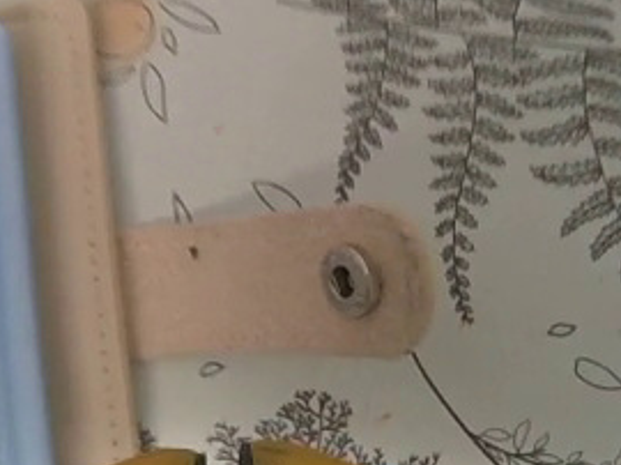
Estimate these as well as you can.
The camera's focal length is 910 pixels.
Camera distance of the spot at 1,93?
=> 0.154 m
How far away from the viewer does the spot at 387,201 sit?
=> 0.156 m
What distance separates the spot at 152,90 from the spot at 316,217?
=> 0.036 m
